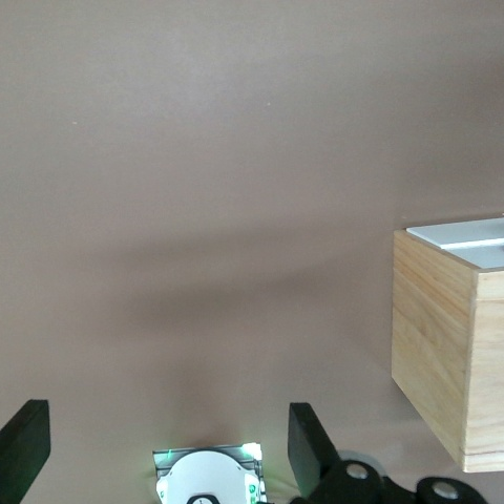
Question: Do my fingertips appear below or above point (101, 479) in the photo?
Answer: above

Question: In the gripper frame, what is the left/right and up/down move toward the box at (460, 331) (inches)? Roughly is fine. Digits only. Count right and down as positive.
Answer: 12, 2

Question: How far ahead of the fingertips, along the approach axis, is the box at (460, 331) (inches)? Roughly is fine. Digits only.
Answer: 12

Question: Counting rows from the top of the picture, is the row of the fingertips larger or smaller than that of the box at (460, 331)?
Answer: larger

